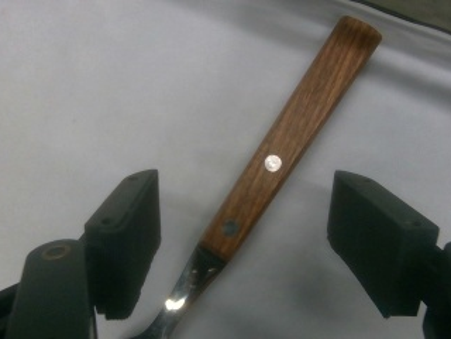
1. From end to end, how long is the brown wooden handle?
~10.0 cm.
2. The brown wooden handle width?
~1.4 cm.
